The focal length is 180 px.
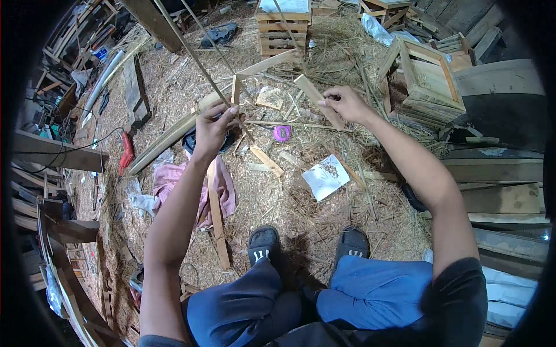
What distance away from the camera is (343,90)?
1.182 feet

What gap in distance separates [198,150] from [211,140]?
0.034m

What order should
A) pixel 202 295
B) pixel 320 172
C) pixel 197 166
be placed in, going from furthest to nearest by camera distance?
pixel 320 172 → pixel 197 166 → pixel 202 295

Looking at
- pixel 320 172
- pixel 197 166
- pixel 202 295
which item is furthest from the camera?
pixel 320 172

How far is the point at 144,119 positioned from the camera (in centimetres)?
68.7

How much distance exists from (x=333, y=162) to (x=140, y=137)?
0.949 metres

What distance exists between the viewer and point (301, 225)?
59.4 cm

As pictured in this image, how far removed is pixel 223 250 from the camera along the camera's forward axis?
1.924 feet

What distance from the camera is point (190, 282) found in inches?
23.24

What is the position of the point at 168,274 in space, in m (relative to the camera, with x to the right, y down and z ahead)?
(-0.196, 0.162, 0.221)

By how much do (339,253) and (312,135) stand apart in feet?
1.403

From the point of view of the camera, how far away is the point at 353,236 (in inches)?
21.80

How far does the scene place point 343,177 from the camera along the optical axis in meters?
0.582

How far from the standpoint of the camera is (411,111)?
486mm

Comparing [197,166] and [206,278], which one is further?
[206,278]

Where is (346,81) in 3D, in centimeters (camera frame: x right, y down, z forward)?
(27.4, -43.1, 66.9)

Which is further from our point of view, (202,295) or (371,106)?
(371,106)

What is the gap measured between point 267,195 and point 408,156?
46.5cm

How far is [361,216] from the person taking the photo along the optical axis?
57.5cm

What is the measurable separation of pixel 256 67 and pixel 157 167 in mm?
579

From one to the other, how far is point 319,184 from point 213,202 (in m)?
0.379

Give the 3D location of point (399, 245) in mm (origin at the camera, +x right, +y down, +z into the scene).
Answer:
(426, 251, 528)
